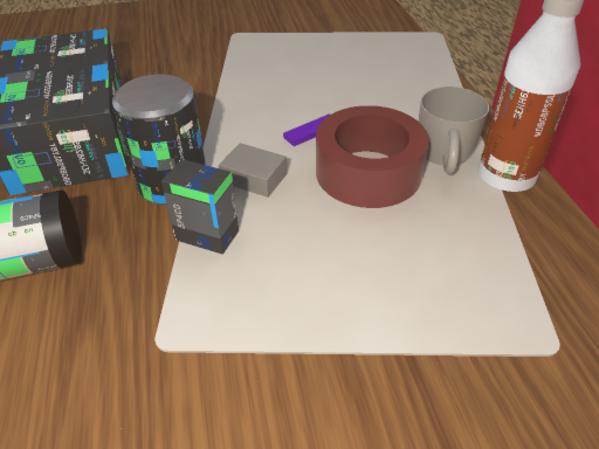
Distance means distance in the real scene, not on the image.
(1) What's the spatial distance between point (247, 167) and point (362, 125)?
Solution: ~5.3 inches.
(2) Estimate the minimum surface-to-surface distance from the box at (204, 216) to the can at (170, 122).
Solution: ~1.0 inches.
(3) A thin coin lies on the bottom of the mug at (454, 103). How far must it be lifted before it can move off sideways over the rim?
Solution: ~2.3 inches.
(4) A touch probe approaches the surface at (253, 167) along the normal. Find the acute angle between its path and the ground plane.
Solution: ~89 degrees.
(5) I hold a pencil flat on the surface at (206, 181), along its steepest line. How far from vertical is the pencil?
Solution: ~90 degrees.
